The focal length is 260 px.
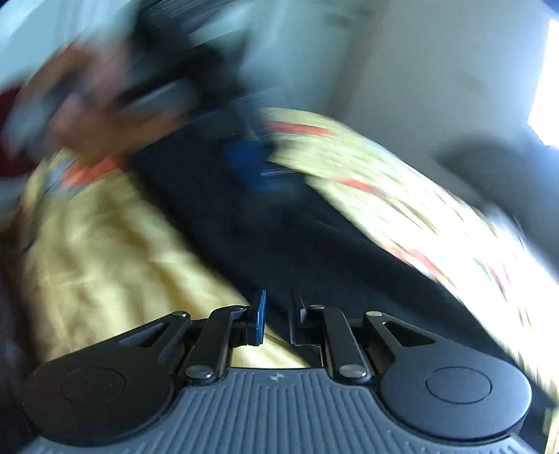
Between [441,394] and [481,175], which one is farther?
[481,175]

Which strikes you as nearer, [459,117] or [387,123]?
[459,117]

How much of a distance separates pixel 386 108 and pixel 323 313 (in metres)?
1.600

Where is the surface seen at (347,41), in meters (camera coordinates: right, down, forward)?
(0.444, -1.198, 1.259)

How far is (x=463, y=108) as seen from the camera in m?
1.035

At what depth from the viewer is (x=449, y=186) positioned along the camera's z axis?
1.213 metres

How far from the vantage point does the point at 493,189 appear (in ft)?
3.365

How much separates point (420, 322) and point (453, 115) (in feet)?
4.580

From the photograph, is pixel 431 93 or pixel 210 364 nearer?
pixel 210 364

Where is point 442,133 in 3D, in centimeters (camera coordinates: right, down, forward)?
(92.4, -55.5, 116.4)

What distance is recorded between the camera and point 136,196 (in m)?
0.268

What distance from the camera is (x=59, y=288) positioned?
157 millimetres

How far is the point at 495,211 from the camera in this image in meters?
0.936

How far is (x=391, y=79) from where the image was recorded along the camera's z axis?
1.245m

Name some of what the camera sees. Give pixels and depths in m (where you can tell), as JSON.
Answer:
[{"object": "pants", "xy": [279, 227]}, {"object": "sheet", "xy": [115, 251], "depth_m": 0.207}]

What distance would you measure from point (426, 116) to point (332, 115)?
621 mm

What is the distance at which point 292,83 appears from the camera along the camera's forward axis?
46.95 inches

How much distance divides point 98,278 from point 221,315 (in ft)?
0.507
